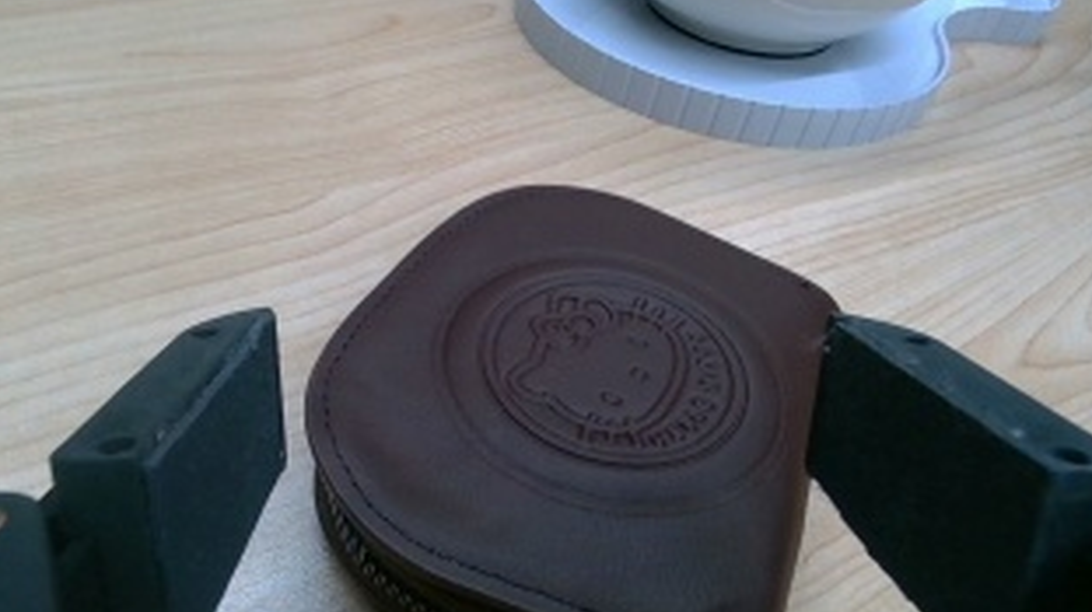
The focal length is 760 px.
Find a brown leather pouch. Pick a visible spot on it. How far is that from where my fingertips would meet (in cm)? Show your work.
Where the fingertips would meet: pixel (542, 358), depth: about 11.2 cm
Brown leather pouch: pixel (561, 386), depth: about 13.6 cm
Ahead = object depth - fingertip depth = 13.6 - 11.2 = 2.4 cm
Right of the fingertips: about 0.6 cm
Down from the fingertips: about 0.6 cm
Distance = sqrt(ahead^2 + right^2 + down^2) = sqrt(2.4^2 + 0.6^2 + 0.6^2) = 2.5 cm
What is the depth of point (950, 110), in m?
0.287
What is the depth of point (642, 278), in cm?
15.9
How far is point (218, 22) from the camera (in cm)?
27.2
